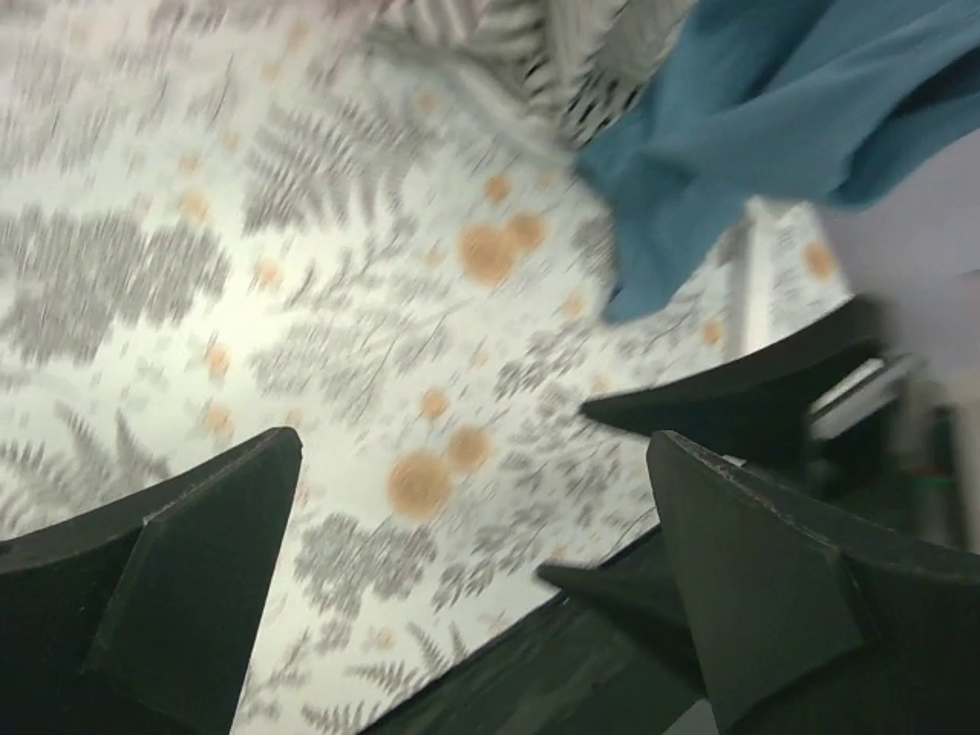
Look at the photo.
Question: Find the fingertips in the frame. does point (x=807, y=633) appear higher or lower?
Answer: lower

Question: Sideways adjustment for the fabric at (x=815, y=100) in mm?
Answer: 183mm to the right

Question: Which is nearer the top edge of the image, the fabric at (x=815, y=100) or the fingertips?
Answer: the fabric at (x=815, y=100)

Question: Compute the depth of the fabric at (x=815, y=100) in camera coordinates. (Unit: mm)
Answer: ~321mm

